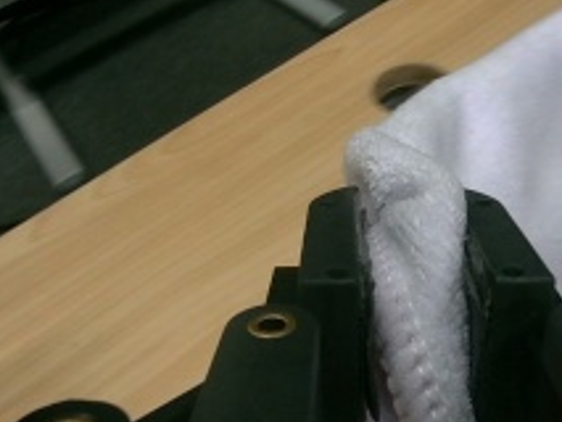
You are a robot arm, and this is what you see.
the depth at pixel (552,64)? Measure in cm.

17.0cm

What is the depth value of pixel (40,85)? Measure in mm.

1688mm

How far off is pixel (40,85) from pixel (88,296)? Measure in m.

1.530m

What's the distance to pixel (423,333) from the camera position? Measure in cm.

8.6cm

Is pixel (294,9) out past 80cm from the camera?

yes

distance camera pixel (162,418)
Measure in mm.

72mm

